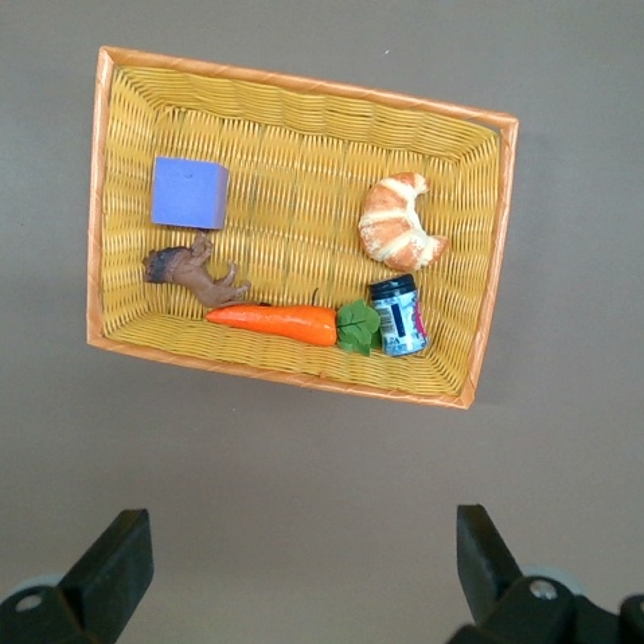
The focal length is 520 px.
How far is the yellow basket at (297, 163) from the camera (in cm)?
50.0
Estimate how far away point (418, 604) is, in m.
0.626
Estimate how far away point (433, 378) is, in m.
0.561
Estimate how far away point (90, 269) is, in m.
0.504
